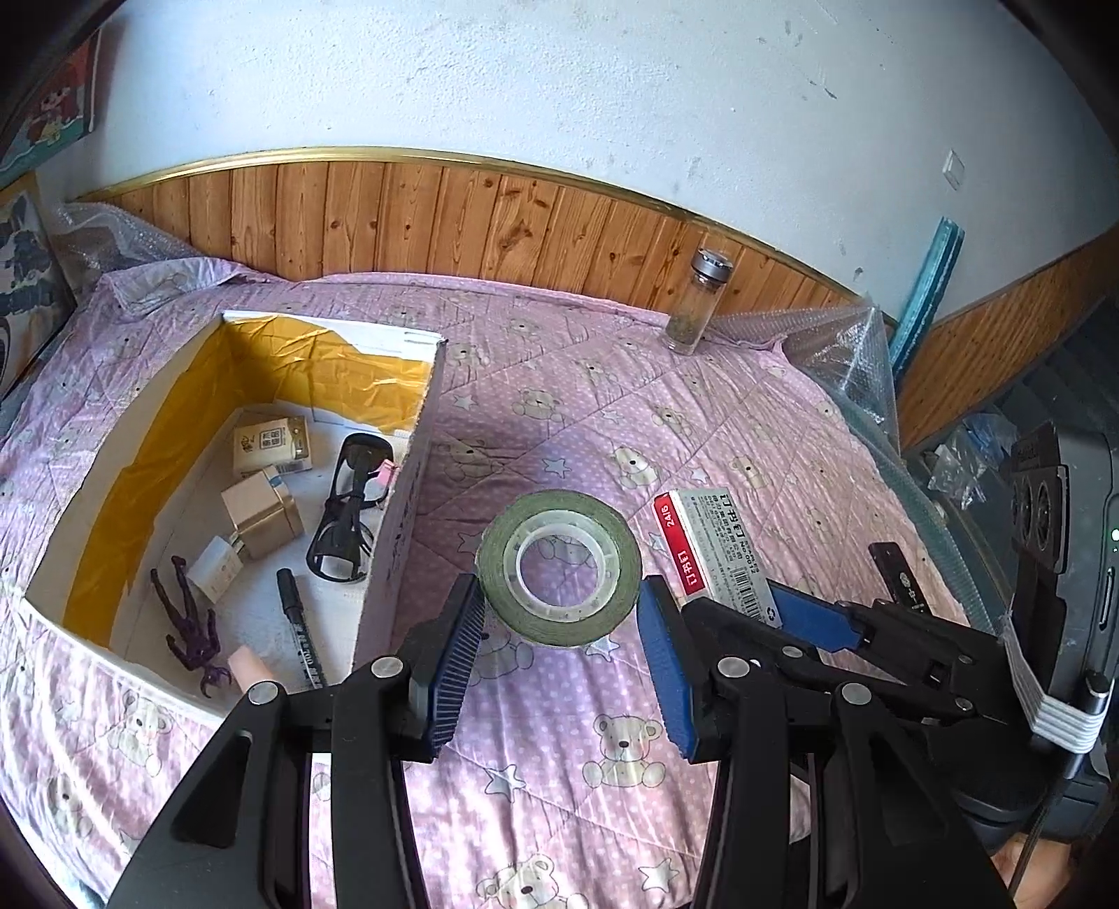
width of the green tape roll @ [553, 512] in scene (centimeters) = 4.6
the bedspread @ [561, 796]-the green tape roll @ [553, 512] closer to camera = green tape roll
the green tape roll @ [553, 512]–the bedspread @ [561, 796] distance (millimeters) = 220
